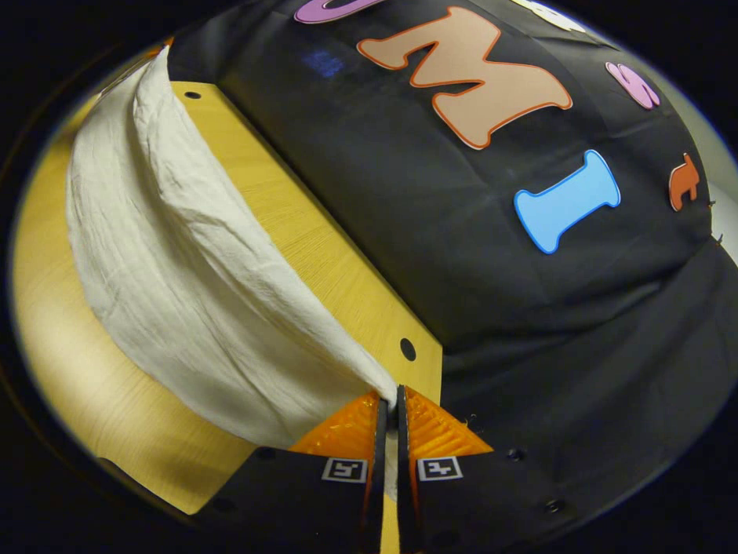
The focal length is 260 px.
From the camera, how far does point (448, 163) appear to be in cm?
37.5

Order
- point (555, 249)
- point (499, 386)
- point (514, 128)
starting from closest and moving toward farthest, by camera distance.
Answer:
point (514, 128) → point (555, 249) → point (499, 386)

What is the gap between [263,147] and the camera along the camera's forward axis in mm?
467

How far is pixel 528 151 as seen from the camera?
0.32 metres

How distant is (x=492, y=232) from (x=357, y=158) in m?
0.30

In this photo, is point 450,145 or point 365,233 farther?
point 365,233

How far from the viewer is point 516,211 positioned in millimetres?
394

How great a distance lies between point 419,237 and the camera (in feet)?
1.57

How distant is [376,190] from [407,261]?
0.18m

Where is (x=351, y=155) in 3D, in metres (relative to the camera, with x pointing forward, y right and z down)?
(0.411, -0.036, -0.252)

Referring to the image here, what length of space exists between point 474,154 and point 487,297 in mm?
349

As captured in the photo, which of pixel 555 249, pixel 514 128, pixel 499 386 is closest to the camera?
pixel 514 128

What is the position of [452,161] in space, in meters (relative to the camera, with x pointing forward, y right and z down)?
(0.371, 0.139, -0.226)

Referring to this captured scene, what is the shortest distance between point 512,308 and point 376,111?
0.56m

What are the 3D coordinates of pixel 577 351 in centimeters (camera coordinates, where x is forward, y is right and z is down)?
(52.7, 62.0, 25.3)

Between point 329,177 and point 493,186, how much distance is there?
309 millimetres

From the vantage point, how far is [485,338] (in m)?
0.62

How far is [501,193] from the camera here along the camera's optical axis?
38.4 cm

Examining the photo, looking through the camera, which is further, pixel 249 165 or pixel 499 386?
pixel 499 386

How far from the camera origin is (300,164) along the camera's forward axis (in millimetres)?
459

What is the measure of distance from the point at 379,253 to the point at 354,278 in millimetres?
89

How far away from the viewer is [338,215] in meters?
0.51

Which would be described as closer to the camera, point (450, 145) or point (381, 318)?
point (450, 145)
